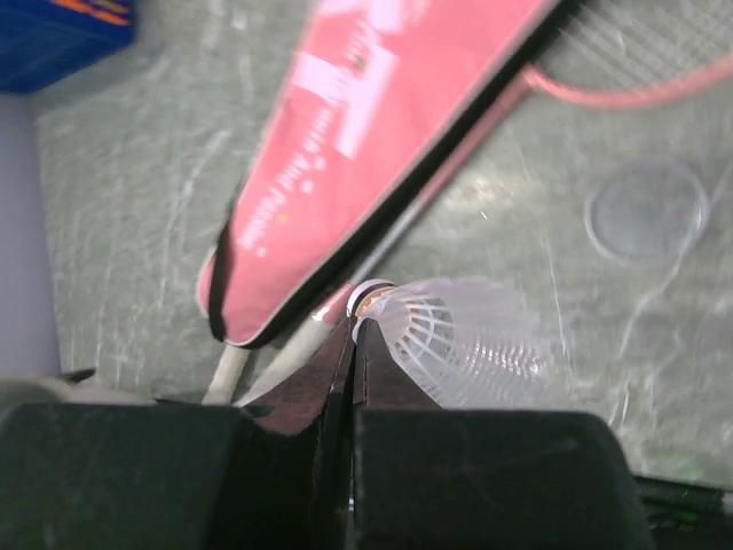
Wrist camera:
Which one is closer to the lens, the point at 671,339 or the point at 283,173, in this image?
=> point at 671,339
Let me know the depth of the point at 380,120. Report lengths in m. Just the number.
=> 0.338
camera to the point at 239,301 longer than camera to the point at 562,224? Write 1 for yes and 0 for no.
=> 1
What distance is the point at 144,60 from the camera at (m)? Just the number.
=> 0.555
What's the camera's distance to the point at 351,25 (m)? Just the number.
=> 0.351
